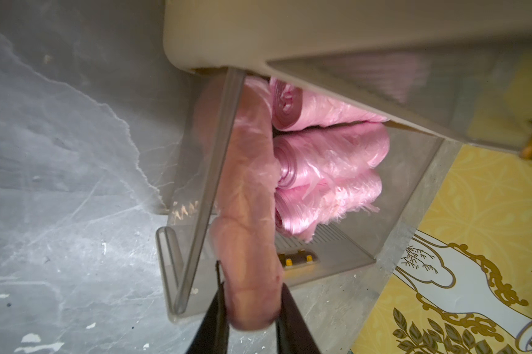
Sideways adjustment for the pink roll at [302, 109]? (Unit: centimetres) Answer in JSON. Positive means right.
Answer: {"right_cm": 3}
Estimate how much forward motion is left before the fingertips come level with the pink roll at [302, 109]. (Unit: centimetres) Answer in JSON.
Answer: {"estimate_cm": 5}
